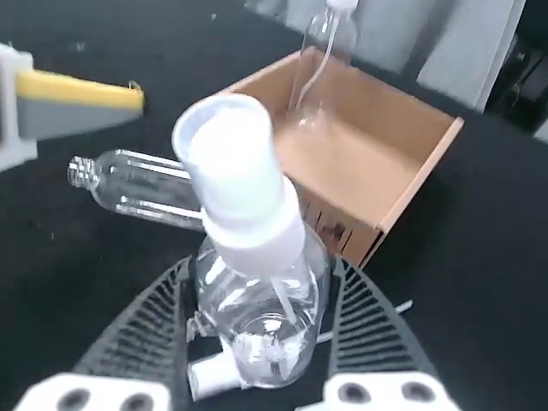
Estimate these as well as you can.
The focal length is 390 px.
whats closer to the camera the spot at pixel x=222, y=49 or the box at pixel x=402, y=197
The box at pixel x=402, y=197 sits closer.

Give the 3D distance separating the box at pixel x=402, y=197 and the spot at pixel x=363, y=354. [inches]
Somewhere around 6.7 inches.

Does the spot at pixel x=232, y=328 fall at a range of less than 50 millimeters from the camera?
No

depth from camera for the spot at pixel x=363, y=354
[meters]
The spot at pixel x=363, y=354 sits about 0.086 meters away.

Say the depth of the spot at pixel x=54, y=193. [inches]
That's 10.5 inches.

